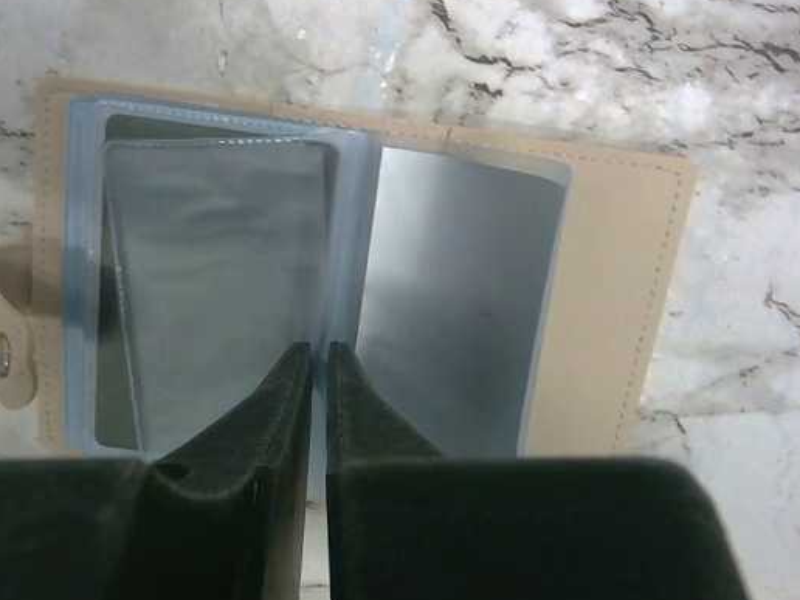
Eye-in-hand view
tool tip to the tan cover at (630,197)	84 millimetres.
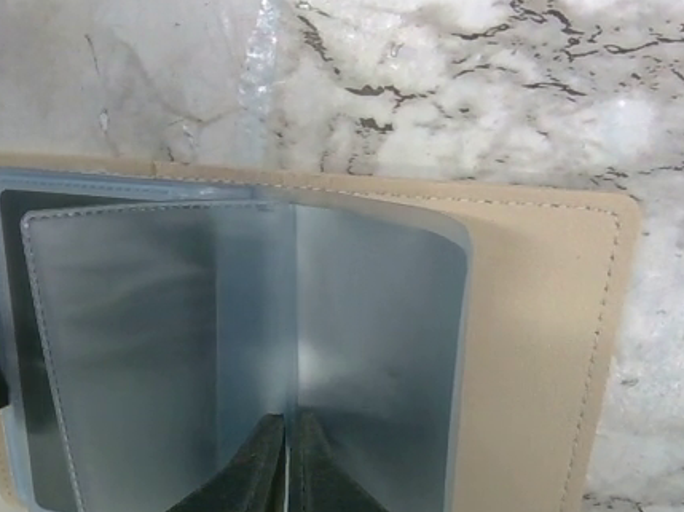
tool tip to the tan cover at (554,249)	71 millimetres.
